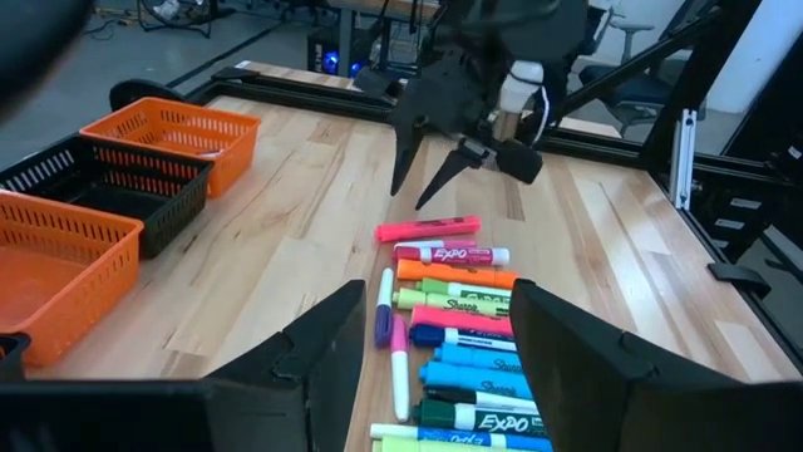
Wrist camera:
Suppose the gripper slides to the right. Is it moving toward the pink marker at x=449, y=226?
[1] Yes [2] No
Answer: [1]
From the pink marker at x=449, y=226 to the green marker at x=464, y=290: what is the 3D move in camera-relative left/right, up/down and forward/back?
[1] right: 0.5 cm, down: 5.8 cm, back: 7.9 cm [2] right: 0.5 cm, up: 5.8 cm, back: 7.9 cm
Answer: [1]
